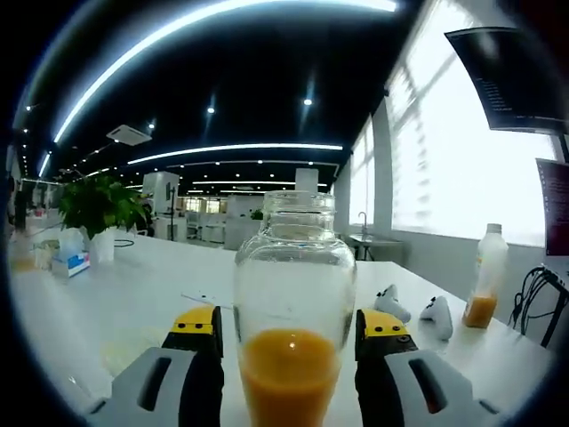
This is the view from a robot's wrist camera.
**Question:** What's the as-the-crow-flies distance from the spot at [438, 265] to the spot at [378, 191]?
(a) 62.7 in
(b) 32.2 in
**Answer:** (a)

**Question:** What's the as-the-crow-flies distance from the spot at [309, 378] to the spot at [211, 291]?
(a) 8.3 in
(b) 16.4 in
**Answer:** (b)

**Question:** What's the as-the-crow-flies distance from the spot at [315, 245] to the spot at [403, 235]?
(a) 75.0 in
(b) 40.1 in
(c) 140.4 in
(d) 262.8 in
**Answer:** (a)

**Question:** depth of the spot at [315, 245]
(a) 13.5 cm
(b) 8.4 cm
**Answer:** (b)

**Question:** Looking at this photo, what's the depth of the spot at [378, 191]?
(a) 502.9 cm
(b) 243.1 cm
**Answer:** (b)

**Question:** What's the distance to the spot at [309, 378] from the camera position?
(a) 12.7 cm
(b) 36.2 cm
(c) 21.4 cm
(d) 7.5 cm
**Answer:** (d)

